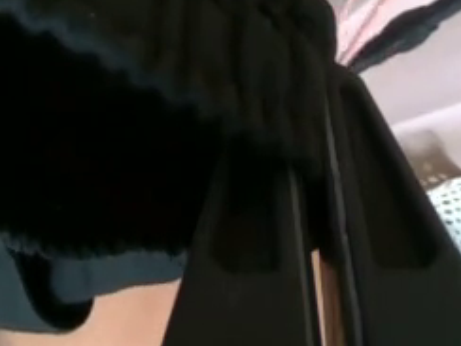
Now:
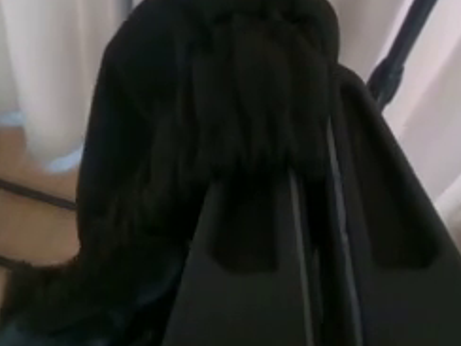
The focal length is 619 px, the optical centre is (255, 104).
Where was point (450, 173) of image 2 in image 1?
[414, 105]
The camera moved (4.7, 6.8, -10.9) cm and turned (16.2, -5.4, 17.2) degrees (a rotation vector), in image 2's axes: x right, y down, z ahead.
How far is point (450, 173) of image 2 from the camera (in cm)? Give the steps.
In image 1: (414, 105)
Lens distortion: small
Without the rotation = (414, 105) rotated by (-16.2, 5.4, -17.2) degrees = (503, 225)
Parallax in x = 503 - 450 = 53 px
Pixels from centre = 503 - 255 = 248 px
Depth = (focal length * move right - pixels from centre * move ahead) / parallax = (619 * 4.7 - 248 * (-10.9)) / 53 = (2909.3 - (-2703.2)) / 53 = 5612.5 / 53 = 105.9 cm
